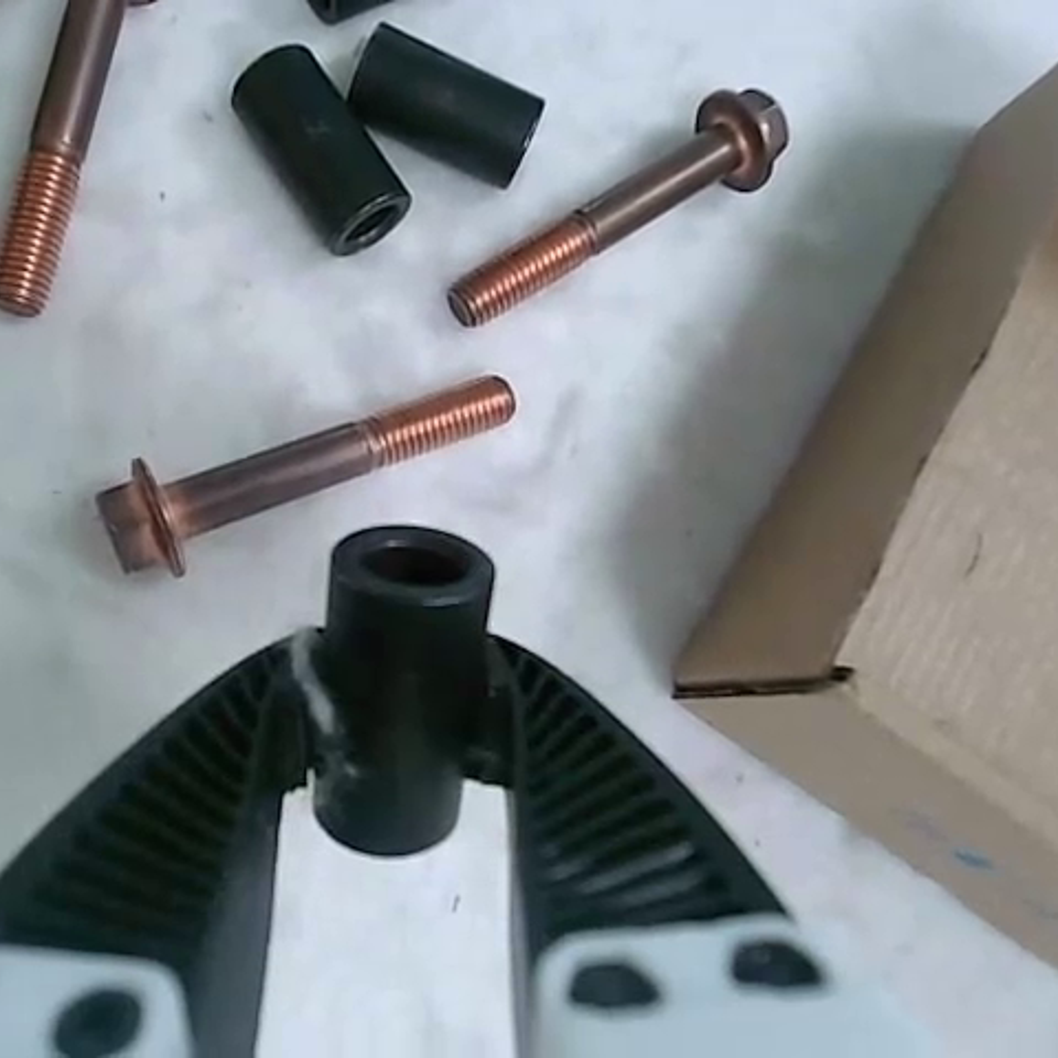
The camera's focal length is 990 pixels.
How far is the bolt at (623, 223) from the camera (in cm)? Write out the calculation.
Actual size ≈ 6.8 cm
Edges: (495, 318), (778, 109)
Apparent size = √((778 - 495)² + (318 - 109)²) = 352 px
Distance = focal length · actual size / apparent size = 990 · 6.8 / 352 = 19.1 cm
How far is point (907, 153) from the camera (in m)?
0.219
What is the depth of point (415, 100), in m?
0.181
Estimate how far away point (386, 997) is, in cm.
16.6
